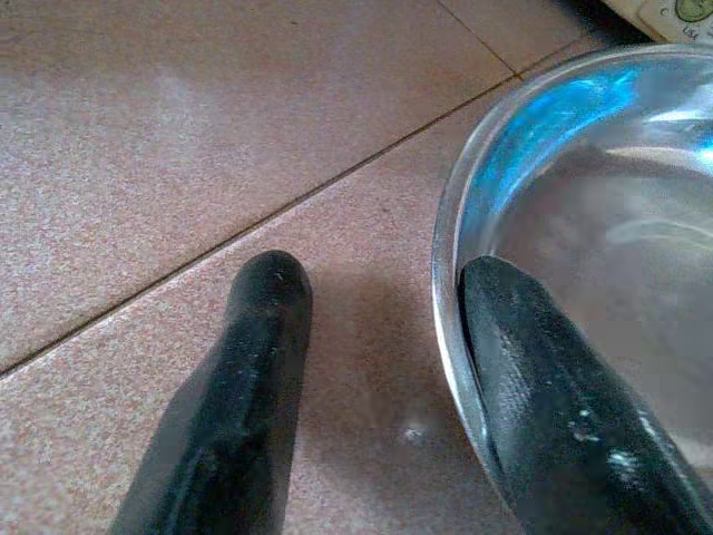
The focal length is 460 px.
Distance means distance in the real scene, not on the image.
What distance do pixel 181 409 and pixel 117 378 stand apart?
43mm

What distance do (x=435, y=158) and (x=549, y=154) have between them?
38mm

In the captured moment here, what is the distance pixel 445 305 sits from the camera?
0.099 meters

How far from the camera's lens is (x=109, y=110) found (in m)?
0.128

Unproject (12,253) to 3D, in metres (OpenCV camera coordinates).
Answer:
(-0.078, -0.003, 0.101)

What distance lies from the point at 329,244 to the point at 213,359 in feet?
0.216

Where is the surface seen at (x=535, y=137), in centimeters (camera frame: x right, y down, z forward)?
(5.6, -4.2, 14.4)

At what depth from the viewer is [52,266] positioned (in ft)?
0.336

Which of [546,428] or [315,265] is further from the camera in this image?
[315,265]

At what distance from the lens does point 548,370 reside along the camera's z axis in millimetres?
64

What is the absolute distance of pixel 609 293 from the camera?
0.132m

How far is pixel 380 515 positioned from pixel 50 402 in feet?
0.235

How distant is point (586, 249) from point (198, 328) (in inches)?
4.57

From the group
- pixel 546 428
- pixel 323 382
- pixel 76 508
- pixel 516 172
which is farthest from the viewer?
pixel 516 172

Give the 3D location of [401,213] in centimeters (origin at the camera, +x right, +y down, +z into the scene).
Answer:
(1.3, -1.7, 14.4)

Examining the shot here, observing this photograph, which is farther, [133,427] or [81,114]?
[81,114]

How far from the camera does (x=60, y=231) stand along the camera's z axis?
10.7 centimetres

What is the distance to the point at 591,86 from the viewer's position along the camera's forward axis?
137 mm

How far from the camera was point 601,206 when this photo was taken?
14.8 cm

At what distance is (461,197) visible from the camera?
0.123 m

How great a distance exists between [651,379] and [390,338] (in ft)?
0.228

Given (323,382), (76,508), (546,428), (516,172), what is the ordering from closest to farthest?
1. (546,428)
2. (76,508)
3. (323,382)
4. (516,172)
